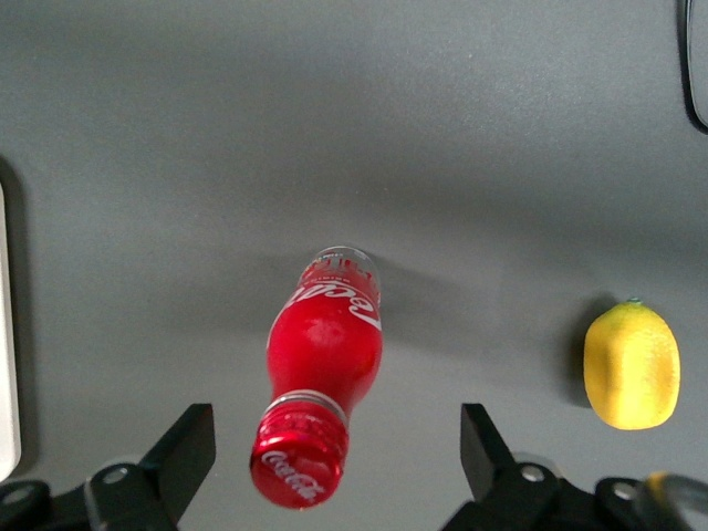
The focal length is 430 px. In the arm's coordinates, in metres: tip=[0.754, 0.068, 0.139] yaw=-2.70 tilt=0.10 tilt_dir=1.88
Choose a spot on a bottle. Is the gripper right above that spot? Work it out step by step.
Bottle: pixel (323, 377)
Spot straight below the gripper: (332, 412)
Offset right in the picture ≈ -0.002 m
Offset up in the picture ≈ 0.015 m
Picture right, in the arm's axes = (cos(yaw), sin(yaw)) = (cos(-2.70), sin(-2.70)) = (-0.904, -0.427)
Picture up, in the arm's axes = (-sin(yaw), cos(yaw)) = (0.427, -0.904)
Move = offset right · picture right + offset up · picture up = -0.002 · (-0.904, -0.427) + 0.015 · (0.427, -0.904) = (0.008, -0.013) m
New position = tip + move = (0.754, 0.068) + (0.008, -0.013) = (0.762, 0.055) m
Length of the move = √(0.008² + (-0.013)²) = 0.015 m
Lined up (within 0.02 m)? 0.015 < 0.02, so yes
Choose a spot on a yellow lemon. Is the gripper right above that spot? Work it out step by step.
Yellow lemon: pixel (631, 366)
Spot straight below the gripper: (332, 412)
Offset right in the picture ≈ 0.172 m
Offset up in the picture ≈ -0.033 m (measured in the arm's xy plane; from this camera angle, the point appears above the landing spot)
Picture right, in the arm's axes = (cos(yaw), sin(yaw)) = (cos(-2.70), sin(-2.70)) = (-0.904, -0.427)
Picture up, in the arm's axes = (-sin(yaw), cos(yaw)) = (0.427, -0.904)
Move = offset right · picture right + offset up · picture up = 0.172 · (-0.904, -0.427) + (-0.033) · (0.427, -0.904) = (-0.170, -0.044) m
New position = tip + move = (0.754, 0.068) + (-0.170, -0.044) = (0.584, 0.024) m
Length of the move = √((-0.170)² + (-0.044)²) = 0.176 m
Lined up (within 0.02 m)? 0.176 ≥ 0.02, so no
